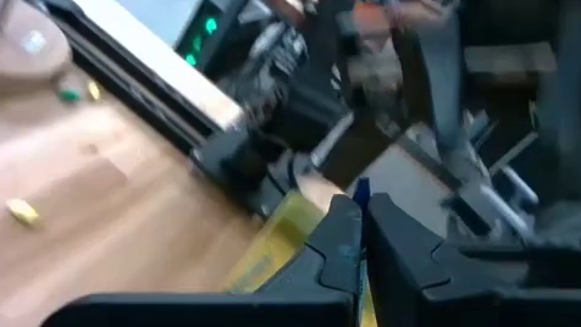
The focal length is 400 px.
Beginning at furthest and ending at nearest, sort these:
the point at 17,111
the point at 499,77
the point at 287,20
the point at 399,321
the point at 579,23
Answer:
the point at 287,20 → the point at 17,111 → the point at 499,77 → the point at 579,23 → the point at 399,321

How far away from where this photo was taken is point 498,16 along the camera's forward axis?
18.5cm

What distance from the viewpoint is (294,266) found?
6.8 centimetres

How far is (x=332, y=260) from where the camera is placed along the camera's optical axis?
0.225 feet

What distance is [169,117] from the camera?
21.12 inches

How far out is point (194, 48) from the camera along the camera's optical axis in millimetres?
1984

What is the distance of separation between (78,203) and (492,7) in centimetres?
38.2

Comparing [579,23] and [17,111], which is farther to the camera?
[17,111]

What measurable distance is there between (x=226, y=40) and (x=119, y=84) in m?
1.410

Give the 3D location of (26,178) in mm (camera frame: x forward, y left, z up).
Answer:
(380, 239, -13)

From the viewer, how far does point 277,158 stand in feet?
1.649

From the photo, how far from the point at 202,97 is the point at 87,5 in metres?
0.212

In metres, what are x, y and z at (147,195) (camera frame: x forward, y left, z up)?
(0.444, 0.154, -0.034)

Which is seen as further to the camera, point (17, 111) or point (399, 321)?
point (17, 111)

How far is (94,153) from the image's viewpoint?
44.4cm

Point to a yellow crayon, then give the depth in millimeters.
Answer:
(23, 211), 355 millimeters

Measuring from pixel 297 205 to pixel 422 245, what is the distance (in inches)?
16.20

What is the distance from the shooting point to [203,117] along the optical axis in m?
0.572
